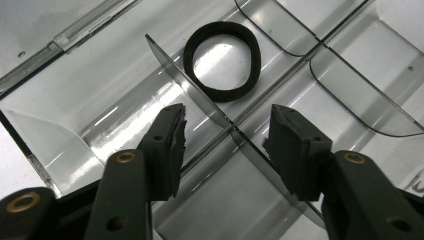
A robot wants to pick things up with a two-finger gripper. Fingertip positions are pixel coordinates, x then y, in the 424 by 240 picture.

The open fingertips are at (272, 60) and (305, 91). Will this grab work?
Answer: Yes

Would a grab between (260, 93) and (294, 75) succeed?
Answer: No

